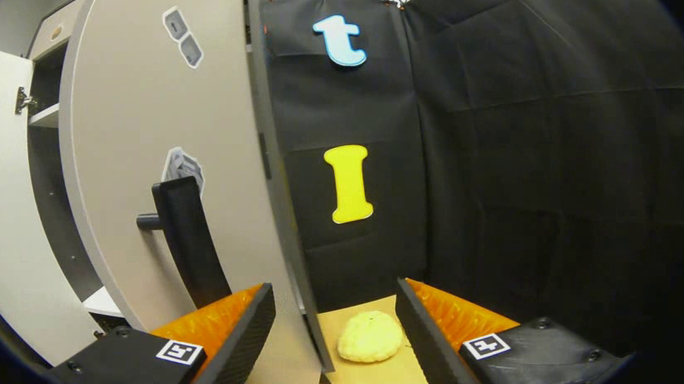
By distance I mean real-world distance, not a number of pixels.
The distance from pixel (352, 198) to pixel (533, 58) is 0.86 meters.
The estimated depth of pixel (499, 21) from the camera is 0.57 meters.
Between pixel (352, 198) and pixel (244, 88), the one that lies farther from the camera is pixel (352, 198).
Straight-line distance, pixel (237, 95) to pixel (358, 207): 0.84 meters.
